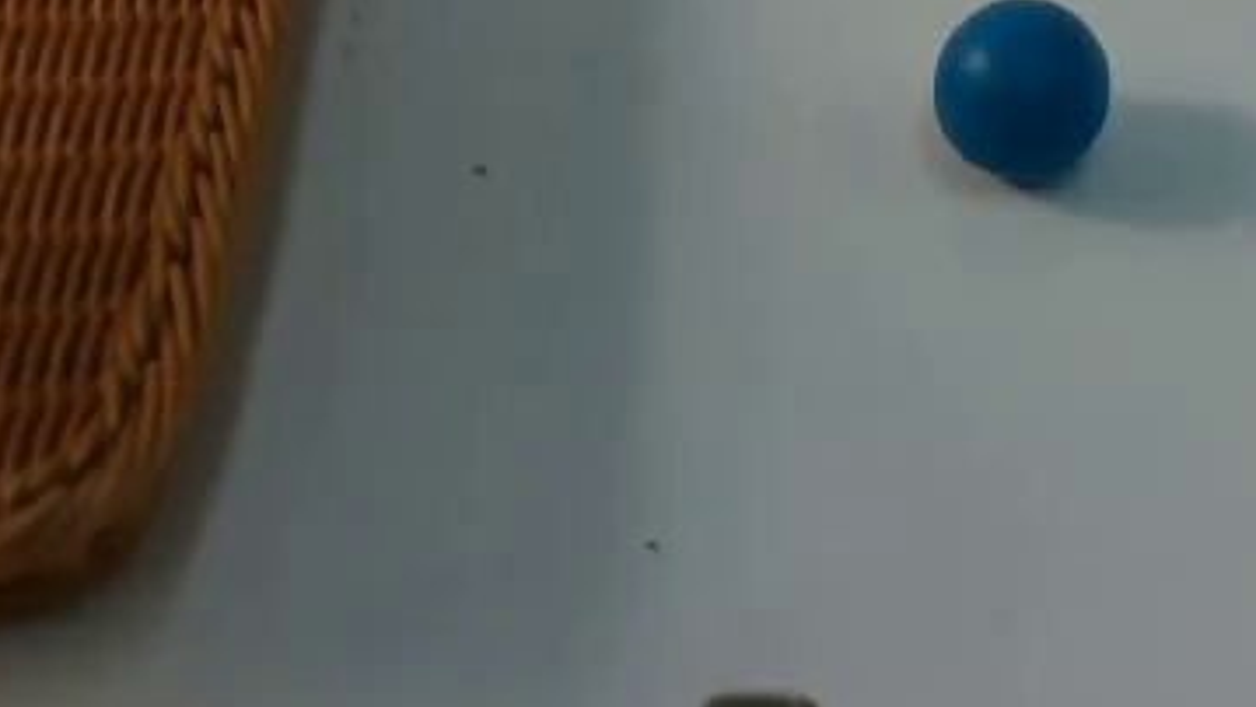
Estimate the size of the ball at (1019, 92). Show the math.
True size ≈ 4.3 cm
Endpoints: (980, 171), (1062, 8)
Apparent size = √((1062 − 980)² + (171 − 8)²) = 182 px
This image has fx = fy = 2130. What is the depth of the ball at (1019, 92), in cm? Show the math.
Distance from the camera = focal length × true size / apparent size = 2130 × 4.3 / 182 = 50.3 cm
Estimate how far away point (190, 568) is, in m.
0.45
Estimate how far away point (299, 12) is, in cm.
55.8
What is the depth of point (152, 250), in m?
0.49
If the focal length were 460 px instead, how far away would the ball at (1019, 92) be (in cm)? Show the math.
Distance from the camera = focal length × true size / apparent size = 460 × 4.3 / 182 = 10.9 cm
